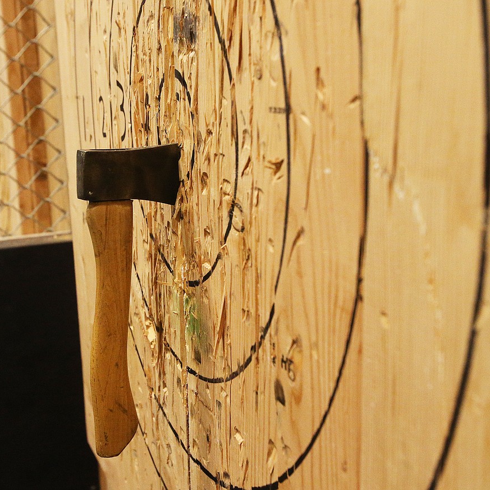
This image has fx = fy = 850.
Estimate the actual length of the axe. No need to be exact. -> 38 cm
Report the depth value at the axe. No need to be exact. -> 105 cm
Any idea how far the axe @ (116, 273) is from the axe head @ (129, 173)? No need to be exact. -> 13 cm
